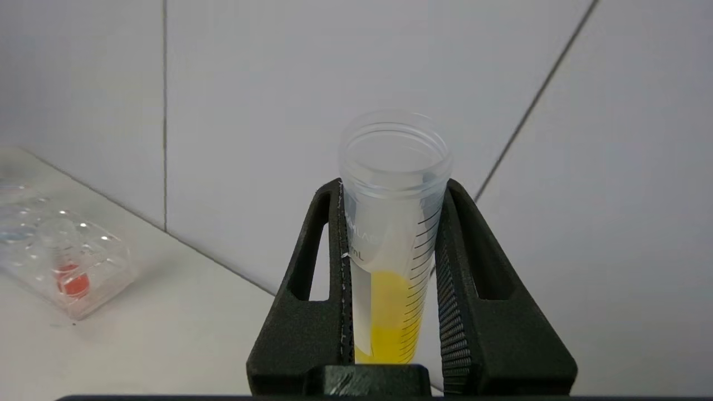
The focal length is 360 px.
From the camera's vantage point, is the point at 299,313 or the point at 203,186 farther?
the point at 203,186

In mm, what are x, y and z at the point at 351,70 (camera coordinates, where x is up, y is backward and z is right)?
(134, -361, -8)

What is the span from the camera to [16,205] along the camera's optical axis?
475 mm

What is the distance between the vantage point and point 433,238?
0.118 meters

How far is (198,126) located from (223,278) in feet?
0.751

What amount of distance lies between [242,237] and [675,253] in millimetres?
502

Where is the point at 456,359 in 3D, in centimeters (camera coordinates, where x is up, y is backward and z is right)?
(-3.4, -8.0, 2.2)

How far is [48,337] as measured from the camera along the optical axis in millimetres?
411

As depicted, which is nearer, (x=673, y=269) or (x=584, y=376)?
(x=673, y=269)

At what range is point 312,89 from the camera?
1.265 ft

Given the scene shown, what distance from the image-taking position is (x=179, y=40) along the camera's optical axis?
16.40 inches

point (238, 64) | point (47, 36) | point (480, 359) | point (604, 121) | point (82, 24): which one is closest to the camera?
point (480, 359)

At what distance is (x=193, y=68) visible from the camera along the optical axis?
0.428m

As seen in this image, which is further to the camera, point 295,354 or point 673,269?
point 673,269

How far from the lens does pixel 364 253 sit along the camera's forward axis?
119 millimetres

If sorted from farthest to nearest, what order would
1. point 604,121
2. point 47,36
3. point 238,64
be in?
point 47,36 > point 238,64 > point 604,121

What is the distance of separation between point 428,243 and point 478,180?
26.8cm

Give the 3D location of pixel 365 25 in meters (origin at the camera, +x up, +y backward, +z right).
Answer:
(0.168, -0.336, 0.006)

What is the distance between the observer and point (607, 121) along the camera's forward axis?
0.302 meters

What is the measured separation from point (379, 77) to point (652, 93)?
0.225m

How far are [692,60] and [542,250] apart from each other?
0.196m

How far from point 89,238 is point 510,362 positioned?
51.6 cm

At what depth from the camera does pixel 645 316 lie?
0.366 m
